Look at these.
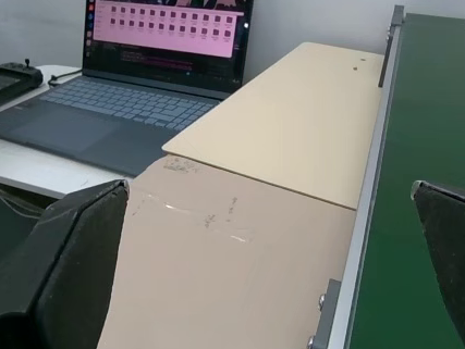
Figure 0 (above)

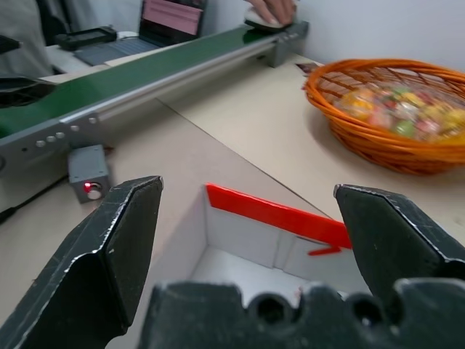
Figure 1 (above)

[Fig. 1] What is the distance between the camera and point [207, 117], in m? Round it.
0.46 meters.
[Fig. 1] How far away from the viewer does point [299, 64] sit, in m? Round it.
0.65 meters.
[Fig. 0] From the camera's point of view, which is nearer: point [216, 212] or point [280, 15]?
Point [216, 212].
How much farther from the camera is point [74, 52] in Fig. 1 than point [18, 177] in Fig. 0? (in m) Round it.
0.38 meters.
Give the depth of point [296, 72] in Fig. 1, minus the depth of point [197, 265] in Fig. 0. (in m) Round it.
0.35 meters.
